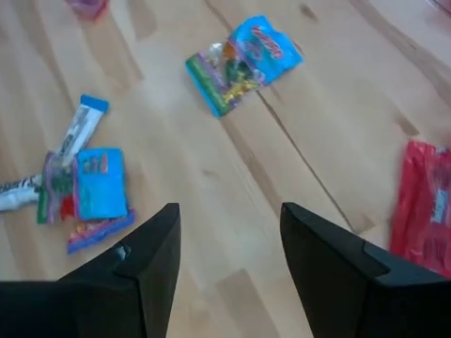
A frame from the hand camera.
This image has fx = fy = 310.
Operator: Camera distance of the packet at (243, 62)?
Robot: That's 11.4 inches.
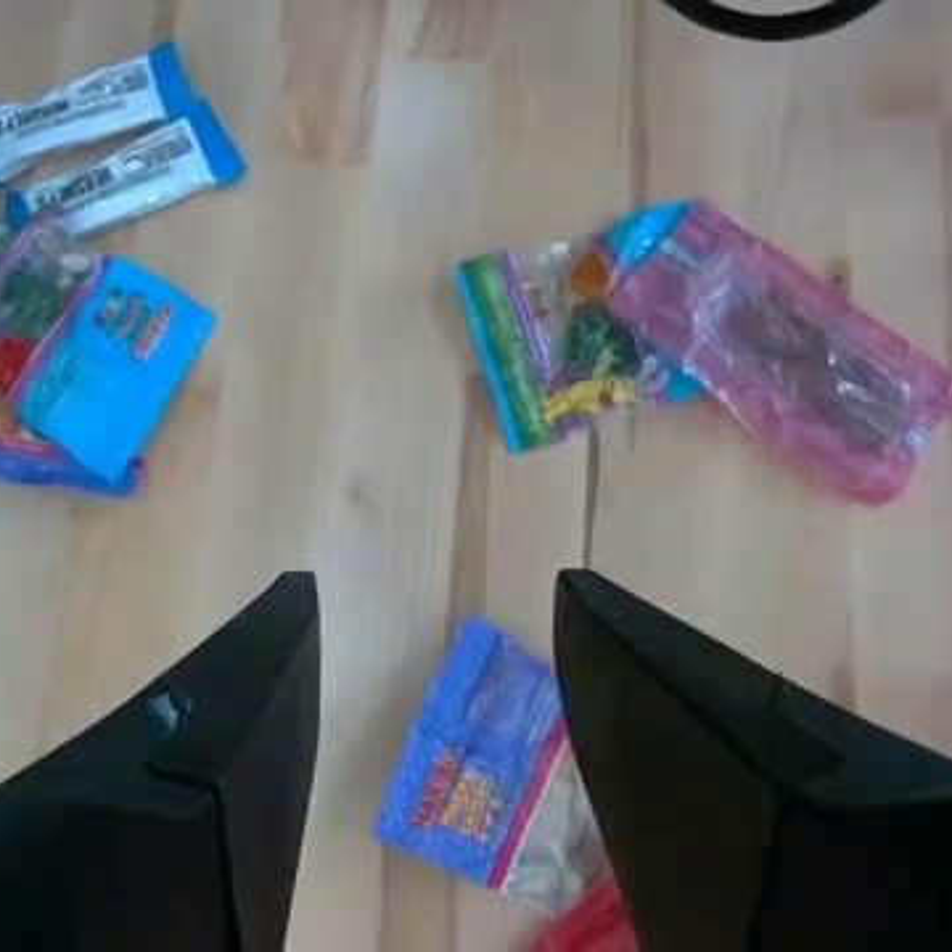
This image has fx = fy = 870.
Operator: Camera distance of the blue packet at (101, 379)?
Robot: That's 11.8 inches.
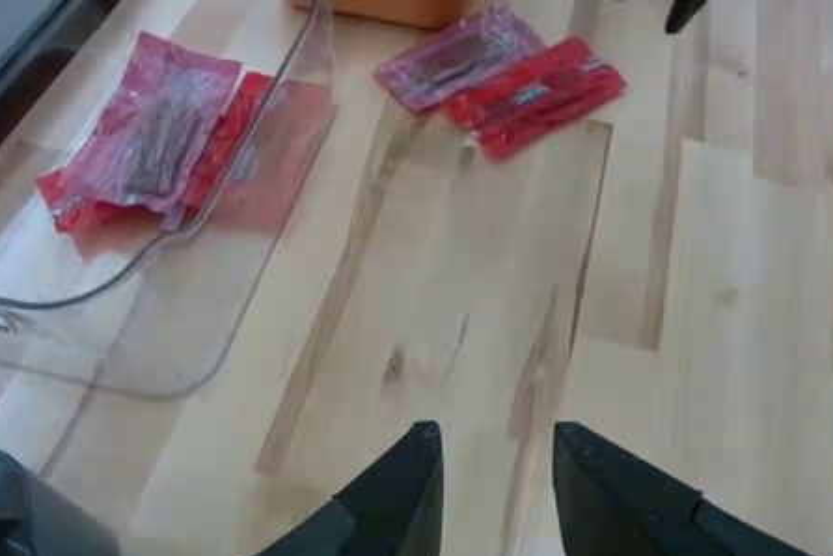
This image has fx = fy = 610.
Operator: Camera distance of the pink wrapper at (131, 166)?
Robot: That's 12.9 inches.
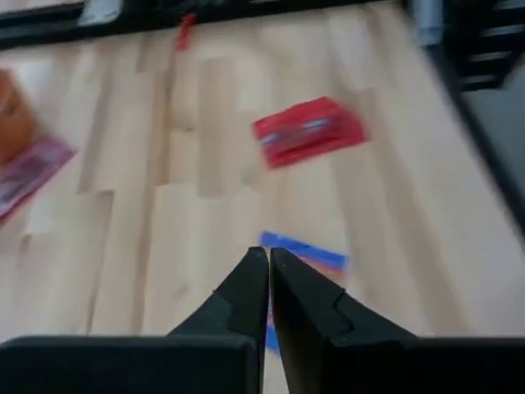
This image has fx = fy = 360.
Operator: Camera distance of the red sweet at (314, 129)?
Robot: That's 14.4 inches.
